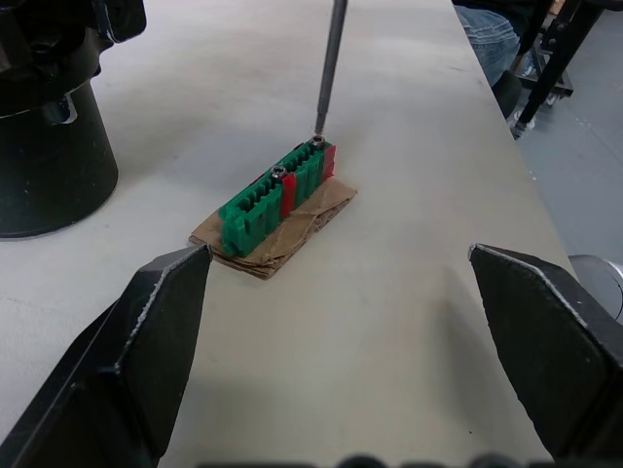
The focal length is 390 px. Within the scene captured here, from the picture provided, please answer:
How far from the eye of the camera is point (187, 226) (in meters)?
0.12

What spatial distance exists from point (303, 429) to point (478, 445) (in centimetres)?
3.7

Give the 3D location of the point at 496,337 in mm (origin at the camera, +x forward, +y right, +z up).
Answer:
(87, 43, -24)

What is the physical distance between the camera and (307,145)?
0.12m

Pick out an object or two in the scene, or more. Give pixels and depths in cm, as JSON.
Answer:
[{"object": "green screw holder", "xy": [276, 194], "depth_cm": 11.1}]

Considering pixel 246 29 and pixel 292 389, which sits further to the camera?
pixel 246 29

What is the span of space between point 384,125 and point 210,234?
0.10 m

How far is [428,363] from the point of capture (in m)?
0.09

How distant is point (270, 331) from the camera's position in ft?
0.31

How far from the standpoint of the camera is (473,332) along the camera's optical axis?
10.0 centimetres

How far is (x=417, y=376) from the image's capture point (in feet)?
0.29

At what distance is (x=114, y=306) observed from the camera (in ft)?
0.21

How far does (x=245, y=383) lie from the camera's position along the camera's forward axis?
8.6cm

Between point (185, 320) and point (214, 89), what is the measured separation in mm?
132

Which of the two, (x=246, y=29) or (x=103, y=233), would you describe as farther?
(x=246, y=29)

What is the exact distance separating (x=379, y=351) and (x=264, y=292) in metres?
0.03

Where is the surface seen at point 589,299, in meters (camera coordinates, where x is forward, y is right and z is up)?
(0.067, 0.050, -0.012)
